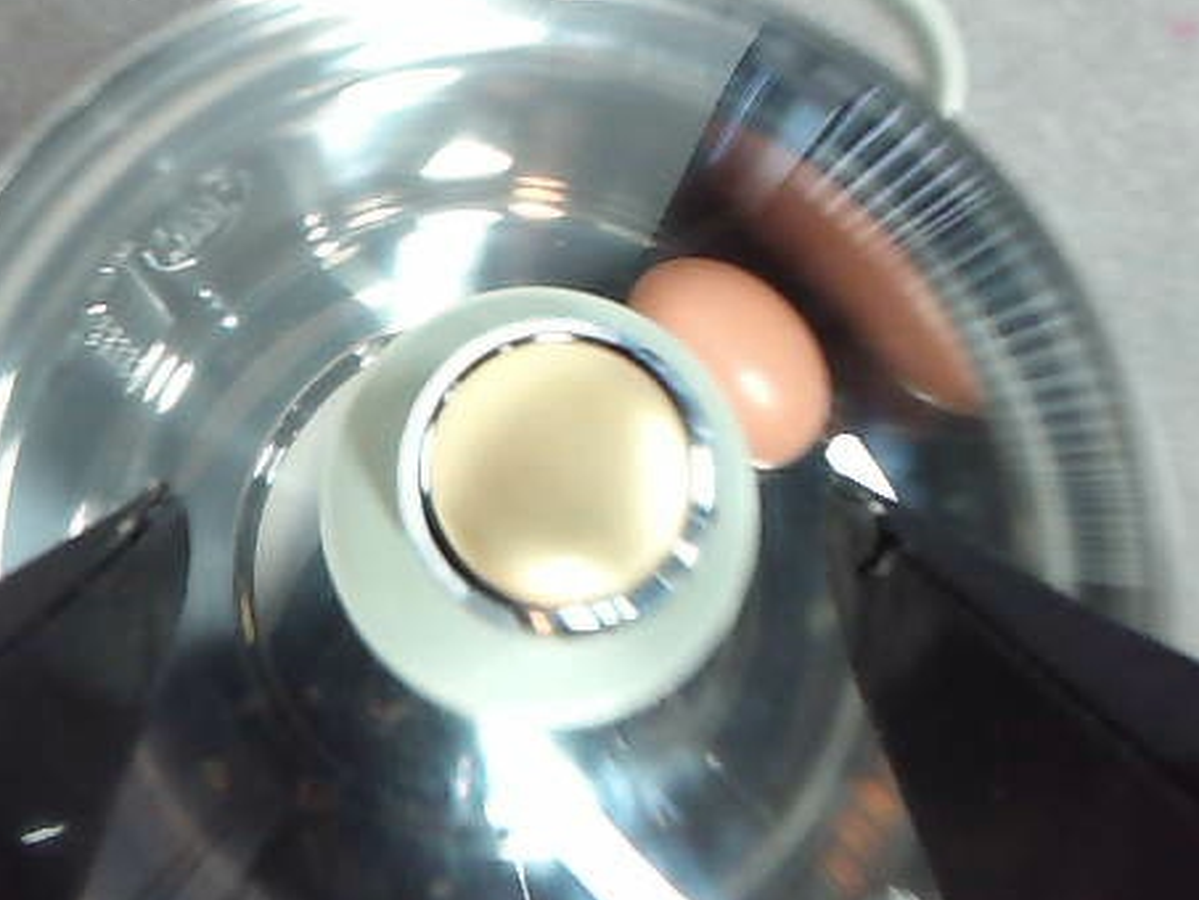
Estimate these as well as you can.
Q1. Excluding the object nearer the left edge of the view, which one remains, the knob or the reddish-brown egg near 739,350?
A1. the reddish-brown egg

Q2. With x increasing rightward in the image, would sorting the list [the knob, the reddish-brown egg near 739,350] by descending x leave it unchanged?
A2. no

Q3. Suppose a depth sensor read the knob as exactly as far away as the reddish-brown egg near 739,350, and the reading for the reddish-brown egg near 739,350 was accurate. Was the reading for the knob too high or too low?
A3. too high

